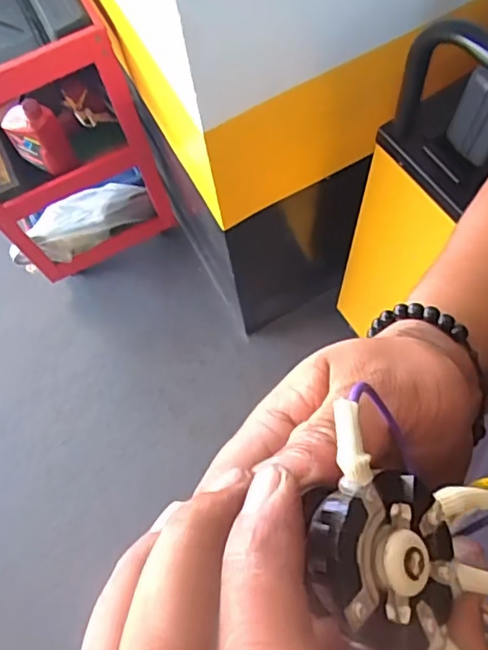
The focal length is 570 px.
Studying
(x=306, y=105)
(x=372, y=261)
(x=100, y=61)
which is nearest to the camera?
(x=306, y=105)

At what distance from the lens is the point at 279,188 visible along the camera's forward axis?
806 mm

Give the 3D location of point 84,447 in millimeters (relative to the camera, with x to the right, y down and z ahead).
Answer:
(-370, 277, 1360)

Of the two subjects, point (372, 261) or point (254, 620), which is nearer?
point (254, 620)

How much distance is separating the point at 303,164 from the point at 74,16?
424 millimetres

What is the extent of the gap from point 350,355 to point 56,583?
1.332 meters

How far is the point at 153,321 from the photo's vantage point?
1.422m

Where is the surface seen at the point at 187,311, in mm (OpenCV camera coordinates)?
(-140, -38, 1418)

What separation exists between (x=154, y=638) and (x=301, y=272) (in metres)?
1.152

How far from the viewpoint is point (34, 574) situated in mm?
1347

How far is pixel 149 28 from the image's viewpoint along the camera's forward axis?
645 millimetres

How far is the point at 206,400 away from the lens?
134.2cm

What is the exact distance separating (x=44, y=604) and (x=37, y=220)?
84.9 centimetres

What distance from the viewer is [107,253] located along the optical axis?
1.397 meters

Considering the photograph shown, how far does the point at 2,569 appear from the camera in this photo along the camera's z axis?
1.348m

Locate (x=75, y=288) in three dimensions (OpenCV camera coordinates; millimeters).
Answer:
(-435, -97, 1459)

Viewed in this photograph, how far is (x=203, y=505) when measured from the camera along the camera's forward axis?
14.7 centimetres

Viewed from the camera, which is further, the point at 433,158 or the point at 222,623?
the point at 433,158

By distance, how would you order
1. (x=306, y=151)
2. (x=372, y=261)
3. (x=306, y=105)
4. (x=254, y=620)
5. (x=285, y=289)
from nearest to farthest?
(x=254, y=620) < (x=306, y=105) < (x=306, y=151) < (x=372, y=261) < (x=285, y=289)

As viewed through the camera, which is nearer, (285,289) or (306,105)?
(306,105)

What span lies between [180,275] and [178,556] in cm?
131.8

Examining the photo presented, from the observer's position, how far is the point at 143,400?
1379mm

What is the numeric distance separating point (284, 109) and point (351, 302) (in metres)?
0.697
